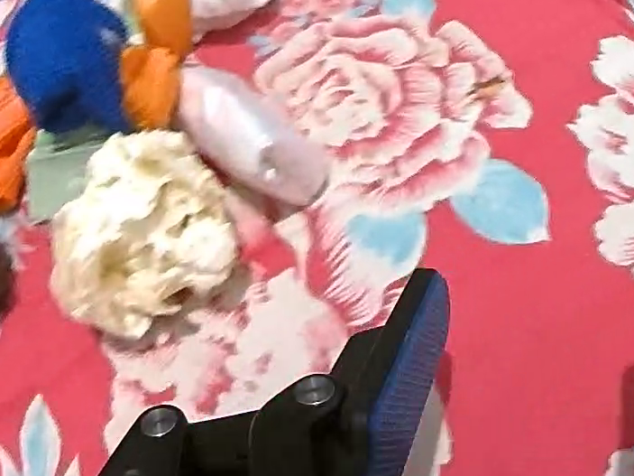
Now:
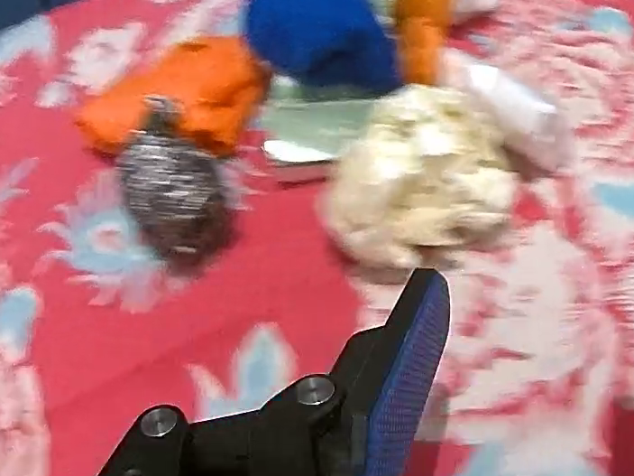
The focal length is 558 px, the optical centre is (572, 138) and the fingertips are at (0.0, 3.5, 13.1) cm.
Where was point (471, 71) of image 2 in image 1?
[206, 95]
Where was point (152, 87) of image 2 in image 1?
out of view
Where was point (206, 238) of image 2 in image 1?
out of view
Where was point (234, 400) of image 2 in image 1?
[22, 473]
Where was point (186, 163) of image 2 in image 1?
out of view
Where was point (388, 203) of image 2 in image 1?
[98, 274]
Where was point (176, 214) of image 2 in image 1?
out of view
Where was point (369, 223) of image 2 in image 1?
[85, 297]
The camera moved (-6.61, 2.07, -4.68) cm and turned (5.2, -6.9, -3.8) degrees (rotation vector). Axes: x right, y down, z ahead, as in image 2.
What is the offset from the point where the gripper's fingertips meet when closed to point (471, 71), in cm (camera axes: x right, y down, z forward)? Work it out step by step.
Match in image 1: (206, 95)
Lens distortion: too large to triangulate
Depth by eye: about 22.6 cm
Right of the camera = (x - centre x) * depth / focal length = (471 - 572) * 22.6 / 558 = -4.1 cm
Down from the camera = (y - centre y) * depth / focal length = (71 - 138) * 22.6 / 558 = -2.7 cm
Offset = (right, down, depth) - fingertips = (-4.1, -2.7, 22.6) - (0.0, 3.5, 13.1) = (-4.1, -6.2, 9.5) cm
Between the fingers? no
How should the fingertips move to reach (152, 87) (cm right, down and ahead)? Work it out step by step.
Match in image 1: out of view, so can't triangulate
Depth by eye: about 20.2 cm
Right of the camera: about -19.3 cm
Down from the camera: about -2.4 cm
Offset = (right, down, depth) - fingertips = (-19.3, -2.4, 20.2) - (0.0, 3.5, 13.1) = (-19.3, -5.9, 7.1) cm
Between the fingers? no
